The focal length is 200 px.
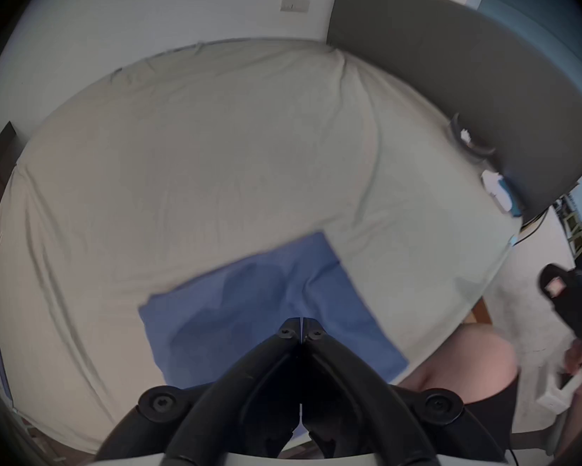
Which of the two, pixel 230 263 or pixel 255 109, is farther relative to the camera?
pixel 255 109

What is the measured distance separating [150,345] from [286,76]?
25.99 inches

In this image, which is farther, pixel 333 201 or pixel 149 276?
pixel 333 201

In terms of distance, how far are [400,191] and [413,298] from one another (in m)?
0.18

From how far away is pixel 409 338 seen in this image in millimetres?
196

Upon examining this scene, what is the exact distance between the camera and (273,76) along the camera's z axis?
1.503 ft

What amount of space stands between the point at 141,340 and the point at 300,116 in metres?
0.45

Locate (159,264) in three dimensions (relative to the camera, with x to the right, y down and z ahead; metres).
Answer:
(-0.154, 0.037, 0.202)

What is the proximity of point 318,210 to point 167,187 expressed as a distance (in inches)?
8.50

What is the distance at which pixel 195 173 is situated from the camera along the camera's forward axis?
0.27 meters

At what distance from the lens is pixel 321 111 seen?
38.5cm

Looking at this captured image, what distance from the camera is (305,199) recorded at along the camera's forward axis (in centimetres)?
26.8

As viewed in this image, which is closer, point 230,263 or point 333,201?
point 230,263

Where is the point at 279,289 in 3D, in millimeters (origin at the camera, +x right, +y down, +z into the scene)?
(-13, 59, 206)

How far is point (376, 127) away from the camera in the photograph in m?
0.39

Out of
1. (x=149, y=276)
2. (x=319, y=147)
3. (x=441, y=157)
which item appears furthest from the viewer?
(x=441, y=157)

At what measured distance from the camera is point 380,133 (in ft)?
1.24

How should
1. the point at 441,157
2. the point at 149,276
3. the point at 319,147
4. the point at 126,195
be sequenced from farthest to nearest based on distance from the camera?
the point at 441,157 → the point at 319,147 → the point at 126,195 → the point at 149,276

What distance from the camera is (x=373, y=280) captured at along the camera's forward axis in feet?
0.74

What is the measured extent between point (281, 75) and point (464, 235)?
2.008ft

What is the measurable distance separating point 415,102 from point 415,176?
0.49m

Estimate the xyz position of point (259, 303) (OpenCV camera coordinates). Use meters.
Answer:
(-0.033, 0.072, 0.197)

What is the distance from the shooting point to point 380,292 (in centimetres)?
22.1
